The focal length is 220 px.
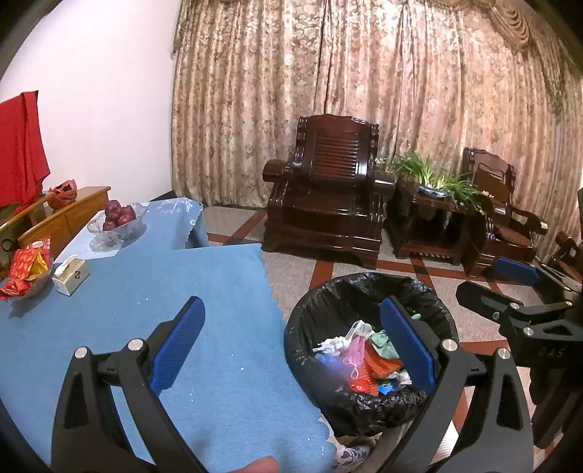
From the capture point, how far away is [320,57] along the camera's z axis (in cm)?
155.2

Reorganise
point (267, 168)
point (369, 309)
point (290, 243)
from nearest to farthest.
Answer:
point (369, 309), point (267, 168), point (290, 243)

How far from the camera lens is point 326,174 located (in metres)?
1.87

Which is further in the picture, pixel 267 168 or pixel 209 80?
pixel 209 80

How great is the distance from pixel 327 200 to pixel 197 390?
1510 mm

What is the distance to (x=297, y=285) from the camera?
51.26 inches

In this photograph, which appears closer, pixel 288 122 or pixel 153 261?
pixel 153 261

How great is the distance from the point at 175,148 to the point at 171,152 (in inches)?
3.88

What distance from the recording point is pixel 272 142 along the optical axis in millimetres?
2117

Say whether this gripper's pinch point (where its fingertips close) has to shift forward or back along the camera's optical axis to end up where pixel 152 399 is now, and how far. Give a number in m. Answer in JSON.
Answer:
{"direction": "back", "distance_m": 0.087}

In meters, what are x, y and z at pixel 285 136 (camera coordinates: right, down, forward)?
(-0.075, -0.999, 2.023)

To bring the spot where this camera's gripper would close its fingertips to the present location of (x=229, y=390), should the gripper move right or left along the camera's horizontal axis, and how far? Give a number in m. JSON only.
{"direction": "left", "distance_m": 0.100}

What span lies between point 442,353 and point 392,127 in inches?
84.61

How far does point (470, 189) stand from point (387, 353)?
66.95 inches

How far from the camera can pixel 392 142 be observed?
1755 millimetres

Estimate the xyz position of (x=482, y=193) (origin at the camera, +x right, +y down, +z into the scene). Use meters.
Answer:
(1.505, -0.365, 1.283)

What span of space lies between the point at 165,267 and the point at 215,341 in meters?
0.30

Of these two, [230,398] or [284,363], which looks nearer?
[230,398]

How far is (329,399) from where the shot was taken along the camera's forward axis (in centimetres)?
25.4

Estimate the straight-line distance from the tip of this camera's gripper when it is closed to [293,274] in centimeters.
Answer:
128.0

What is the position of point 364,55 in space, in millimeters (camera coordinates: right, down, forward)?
(669, -1709, 1488)

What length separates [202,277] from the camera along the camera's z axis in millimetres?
532

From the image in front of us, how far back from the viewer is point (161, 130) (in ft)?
6.66

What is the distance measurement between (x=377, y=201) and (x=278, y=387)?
51.04 inches

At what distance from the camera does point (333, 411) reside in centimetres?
25.1

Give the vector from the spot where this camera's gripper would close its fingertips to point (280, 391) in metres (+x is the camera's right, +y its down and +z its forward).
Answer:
(-0.019, 0.205, 0.162)

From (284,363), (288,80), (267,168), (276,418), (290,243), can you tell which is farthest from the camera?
(288,80)
